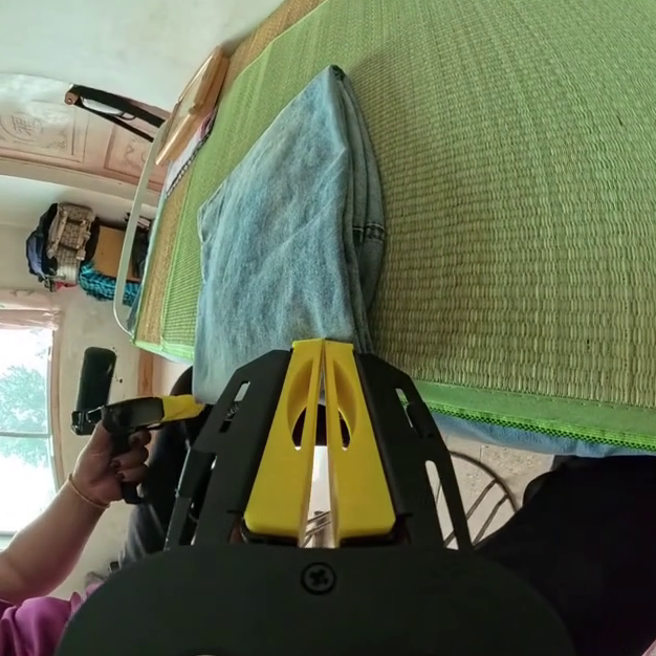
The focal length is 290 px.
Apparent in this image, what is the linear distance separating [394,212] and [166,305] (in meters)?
0.664

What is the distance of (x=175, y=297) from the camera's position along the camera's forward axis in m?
0.651

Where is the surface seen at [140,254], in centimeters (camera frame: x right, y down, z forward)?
(-154.0, -63.7, 211.2)

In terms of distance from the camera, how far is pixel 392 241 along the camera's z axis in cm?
24.0

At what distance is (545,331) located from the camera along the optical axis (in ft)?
0.490

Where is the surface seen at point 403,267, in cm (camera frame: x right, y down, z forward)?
(6.1, -4.9, 23.0)

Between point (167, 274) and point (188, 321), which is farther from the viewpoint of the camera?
point (167, 274)

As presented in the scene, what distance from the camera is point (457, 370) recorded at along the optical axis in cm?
18.8

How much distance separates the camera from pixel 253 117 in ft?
1.690

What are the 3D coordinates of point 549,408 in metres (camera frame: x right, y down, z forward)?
(0.132, 0.045, 0.141)

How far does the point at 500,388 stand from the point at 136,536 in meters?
0.484

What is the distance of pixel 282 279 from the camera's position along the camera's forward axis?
0.861 ft

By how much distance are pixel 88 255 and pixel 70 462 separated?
7.366 feet

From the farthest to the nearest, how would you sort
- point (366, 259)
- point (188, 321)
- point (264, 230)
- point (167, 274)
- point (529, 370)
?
point (167, 274)
point (188, 321)
point (264, 230)
point (366, 259)
point (529, 370)

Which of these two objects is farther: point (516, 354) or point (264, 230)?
point (264, 230)

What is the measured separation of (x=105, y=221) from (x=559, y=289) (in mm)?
3057

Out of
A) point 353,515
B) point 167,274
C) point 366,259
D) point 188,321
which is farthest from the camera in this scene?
point 167,274

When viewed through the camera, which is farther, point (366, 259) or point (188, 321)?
point (188, 321)

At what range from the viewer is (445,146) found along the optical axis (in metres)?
0.214

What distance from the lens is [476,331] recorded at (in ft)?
0.599

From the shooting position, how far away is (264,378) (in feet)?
0.315

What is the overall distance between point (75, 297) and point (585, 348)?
3.566 m

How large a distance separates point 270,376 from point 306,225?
0.626 ft
